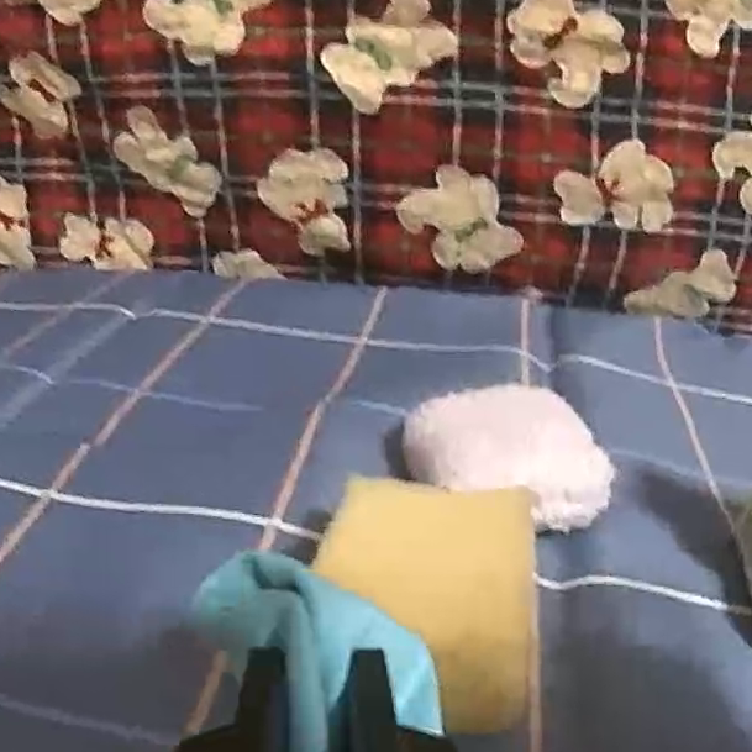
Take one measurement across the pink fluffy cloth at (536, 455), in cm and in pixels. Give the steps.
Physical size ≈ 7.7 cm
Edges: (416, 408), (610, 485)
Size in pixels = √((610 - 416)² + (485 - 408)²) = 209 px
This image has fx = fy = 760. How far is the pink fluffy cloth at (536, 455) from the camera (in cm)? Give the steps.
Distance from the camera = focal length × physical size / size in pixels = 760 × 7.7 / 209 = 28.0 cm
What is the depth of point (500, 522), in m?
0.207
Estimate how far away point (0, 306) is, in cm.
44.4
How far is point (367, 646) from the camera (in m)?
0.122
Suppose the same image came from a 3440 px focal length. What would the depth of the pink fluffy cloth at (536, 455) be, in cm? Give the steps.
Distance from the camera = focal length × physical size / size in pixels = 3440 × 7.7 / 209 = 126.7 cm
